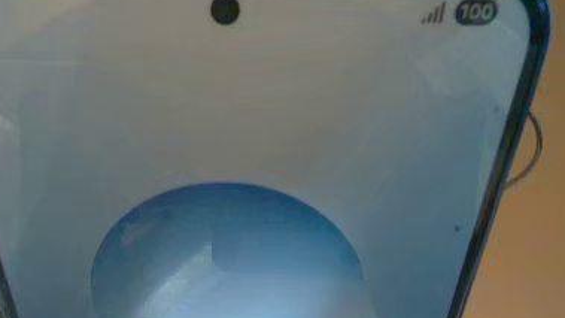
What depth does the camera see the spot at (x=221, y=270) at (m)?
Approx. 0.072 m

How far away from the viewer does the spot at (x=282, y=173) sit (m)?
Approx. 0.067 m

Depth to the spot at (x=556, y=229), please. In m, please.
Approx. 0.799 m

